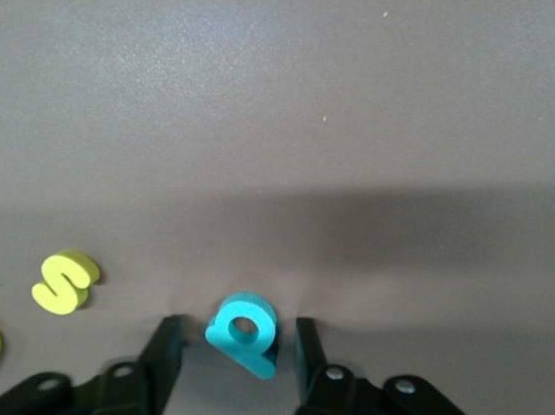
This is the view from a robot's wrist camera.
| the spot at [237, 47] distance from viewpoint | 140 millimetres |
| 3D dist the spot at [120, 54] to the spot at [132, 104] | 19 millimetres |
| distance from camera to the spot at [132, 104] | 145 millimetres |
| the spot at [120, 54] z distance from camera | 142 millimetres |
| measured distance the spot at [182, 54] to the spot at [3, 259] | 112 millimetres |
